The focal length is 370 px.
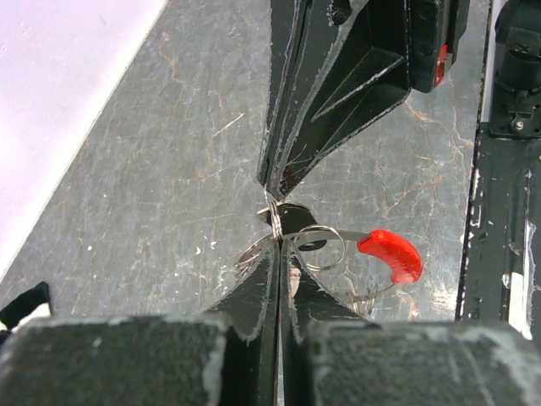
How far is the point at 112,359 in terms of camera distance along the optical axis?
0.03m

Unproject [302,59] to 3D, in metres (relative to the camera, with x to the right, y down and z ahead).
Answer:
(0.012, -0.053, 0.134)

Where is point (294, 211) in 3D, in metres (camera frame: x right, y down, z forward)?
(0.012, 0.004, 0.175)

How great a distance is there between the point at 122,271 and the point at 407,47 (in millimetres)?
534

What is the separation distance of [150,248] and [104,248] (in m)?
0.09

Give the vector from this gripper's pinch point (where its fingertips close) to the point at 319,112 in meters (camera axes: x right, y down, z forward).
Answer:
(0.016, -0.056, 0.002)

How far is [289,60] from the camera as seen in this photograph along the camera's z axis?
5.46 inches

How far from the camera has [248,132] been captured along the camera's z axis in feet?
2.02

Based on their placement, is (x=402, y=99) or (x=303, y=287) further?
(x=402, y=99)

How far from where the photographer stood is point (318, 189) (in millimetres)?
525

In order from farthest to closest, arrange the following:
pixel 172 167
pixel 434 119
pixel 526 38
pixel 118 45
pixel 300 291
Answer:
pixel 118 45, pixel 172 167, pixel 434 119, pixel 526 38, pixel 300 291

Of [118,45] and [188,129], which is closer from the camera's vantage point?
[188,129]

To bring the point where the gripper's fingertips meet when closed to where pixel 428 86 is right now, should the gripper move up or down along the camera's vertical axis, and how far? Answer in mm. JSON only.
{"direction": "up", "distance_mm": 71}

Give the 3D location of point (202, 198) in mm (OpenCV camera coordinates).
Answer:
(-107, -7, 583)

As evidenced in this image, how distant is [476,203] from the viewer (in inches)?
17.52

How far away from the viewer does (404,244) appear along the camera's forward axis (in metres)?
0.18

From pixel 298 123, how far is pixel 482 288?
0.36 metres

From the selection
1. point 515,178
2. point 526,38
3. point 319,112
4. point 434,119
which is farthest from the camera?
point 434,119

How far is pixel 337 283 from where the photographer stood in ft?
1.50

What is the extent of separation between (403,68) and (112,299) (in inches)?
20.89

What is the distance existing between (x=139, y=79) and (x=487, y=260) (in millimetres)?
720

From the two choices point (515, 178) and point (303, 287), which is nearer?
point (303, 287)

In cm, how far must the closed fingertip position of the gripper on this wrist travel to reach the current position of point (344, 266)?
33.2

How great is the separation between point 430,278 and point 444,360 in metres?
0.44

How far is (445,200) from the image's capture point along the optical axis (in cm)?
46.0

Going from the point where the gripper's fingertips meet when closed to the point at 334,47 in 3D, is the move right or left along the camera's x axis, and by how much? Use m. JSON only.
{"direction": "right", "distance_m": 0.018}

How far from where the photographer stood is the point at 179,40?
801 mm
